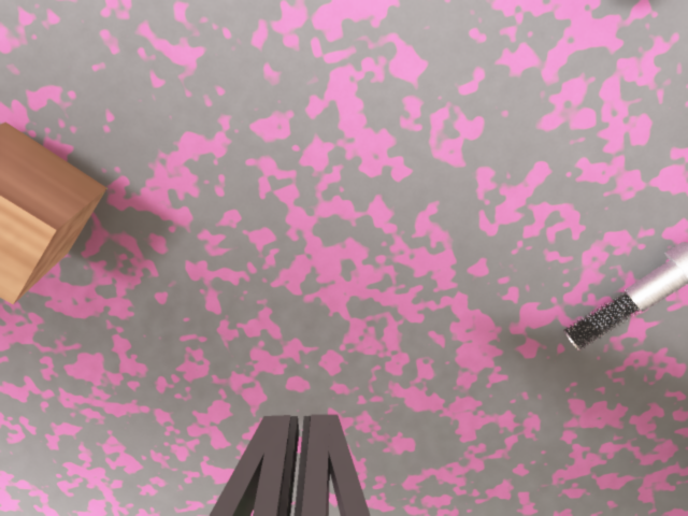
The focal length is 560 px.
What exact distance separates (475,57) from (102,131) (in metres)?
0.10

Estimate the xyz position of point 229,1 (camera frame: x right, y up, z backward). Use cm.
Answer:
(-2.7, 6.1, -13.1)

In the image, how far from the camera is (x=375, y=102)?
0.14 meters

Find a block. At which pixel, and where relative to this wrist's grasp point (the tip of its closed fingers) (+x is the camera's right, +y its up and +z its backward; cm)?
[38, 210], offset (-6.4, 3.9, -3.4)

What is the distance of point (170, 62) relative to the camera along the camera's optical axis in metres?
0.14

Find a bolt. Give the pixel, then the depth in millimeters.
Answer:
(634, 298), 154 millimeters

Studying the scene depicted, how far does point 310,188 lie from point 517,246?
0.200ft

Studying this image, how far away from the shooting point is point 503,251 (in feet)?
0.52

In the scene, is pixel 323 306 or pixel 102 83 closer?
pixel 102 83

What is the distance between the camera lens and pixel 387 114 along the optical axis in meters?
0.14

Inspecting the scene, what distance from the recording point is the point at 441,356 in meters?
0.18

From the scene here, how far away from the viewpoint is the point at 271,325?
172 mm

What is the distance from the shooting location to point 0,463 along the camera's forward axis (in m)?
0.20

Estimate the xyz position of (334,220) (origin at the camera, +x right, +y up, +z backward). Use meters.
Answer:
(-0.003, 0.010, -0.156)

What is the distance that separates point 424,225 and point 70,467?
0.515 feet

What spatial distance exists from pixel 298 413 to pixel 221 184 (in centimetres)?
8.3

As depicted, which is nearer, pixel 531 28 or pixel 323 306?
pixel 531 28

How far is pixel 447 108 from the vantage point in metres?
0.14
